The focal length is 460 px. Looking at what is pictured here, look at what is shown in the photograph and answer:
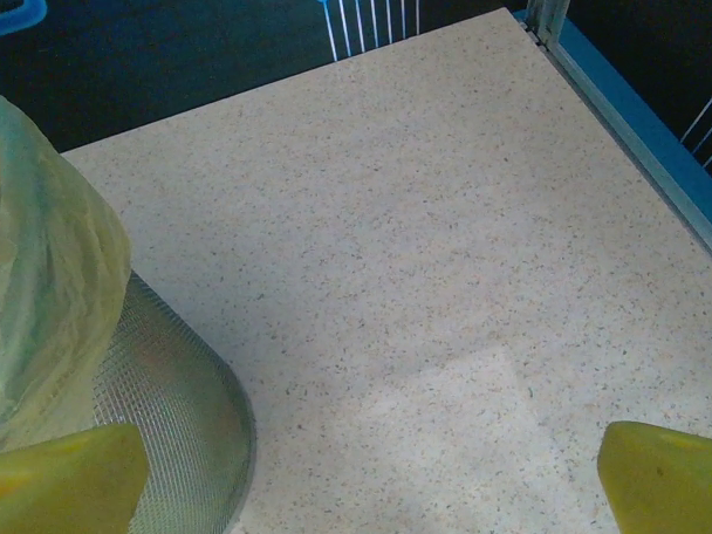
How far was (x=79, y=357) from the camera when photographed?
150mm

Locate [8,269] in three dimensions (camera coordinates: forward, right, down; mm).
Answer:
(132, -100, 1)

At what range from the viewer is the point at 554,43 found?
1.896 feet

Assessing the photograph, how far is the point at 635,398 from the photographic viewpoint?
0.355 meters

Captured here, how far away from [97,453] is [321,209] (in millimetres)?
410

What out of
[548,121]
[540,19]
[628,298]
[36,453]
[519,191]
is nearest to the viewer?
[36,453]

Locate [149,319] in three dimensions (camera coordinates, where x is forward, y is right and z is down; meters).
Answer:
(0.244, -0.110, 0.028)

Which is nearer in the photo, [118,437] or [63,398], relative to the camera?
[118,437]

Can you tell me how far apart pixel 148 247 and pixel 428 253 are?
29.0 centimetres

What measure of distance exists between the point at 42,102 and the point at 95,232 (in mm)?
456

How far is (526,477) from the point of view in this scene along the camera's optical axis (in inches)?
13.34

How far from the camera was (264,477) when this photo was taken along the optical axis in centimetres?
36.3

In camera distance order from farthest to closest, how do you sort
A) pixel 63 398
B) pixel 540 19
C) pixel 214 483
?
1. pixel 540 19
2. pixel 214 483
3. pixel 63 398

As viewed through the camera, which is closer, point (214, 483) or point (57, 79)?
point (214, 483)

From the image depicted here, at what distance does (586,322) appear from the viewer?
387mm

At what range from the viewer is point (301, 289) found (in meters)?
0.437

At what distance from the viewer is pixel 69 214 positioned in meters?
0.158

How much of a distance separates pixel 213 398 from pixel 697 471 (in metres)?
0.292

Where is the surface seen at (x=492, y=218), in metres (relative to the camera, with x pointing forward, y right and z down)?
(0.447, 0.133, -0.047)

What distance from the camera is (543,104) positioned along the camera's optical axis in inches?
19.91

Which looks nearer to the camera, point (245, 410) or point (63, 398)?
point (63, 398)

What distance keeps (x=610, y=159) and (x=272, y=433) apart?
0.420 meters

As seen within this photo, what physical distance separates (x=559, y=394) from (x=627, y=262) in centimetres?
14.1
